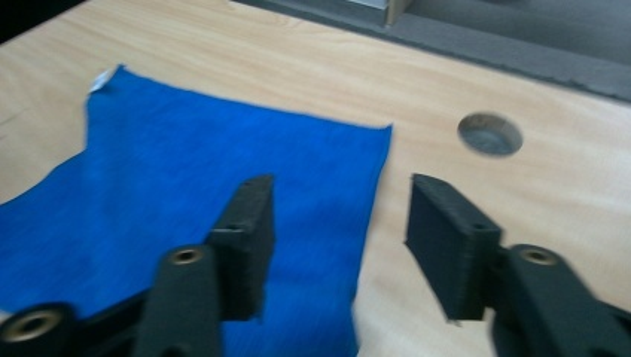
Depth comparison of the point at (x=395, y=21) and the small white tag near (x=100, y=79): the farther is the point at (x=395, y=21).
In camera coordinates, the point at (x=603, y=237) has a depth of 0.206 m.
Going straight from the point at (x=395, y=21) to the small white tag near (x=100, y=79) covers 1.359 m.
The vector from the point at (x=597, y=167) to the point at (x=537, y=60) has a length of 1.236 m.
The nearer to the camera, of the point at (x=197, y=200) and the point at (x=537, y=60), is the point at (x=197, y=200).
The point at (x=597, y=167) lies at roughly 0.237 m from the camera.
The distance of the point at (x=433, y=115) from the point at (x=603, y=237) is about 0.143 m.
